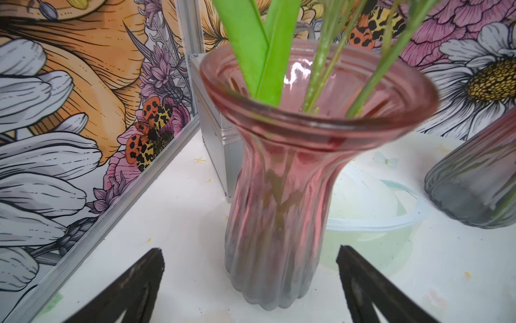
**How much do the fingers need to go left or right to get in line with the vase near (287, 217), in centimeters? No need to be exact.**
right by 2

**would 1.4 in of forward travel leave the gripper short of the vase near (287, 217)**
No

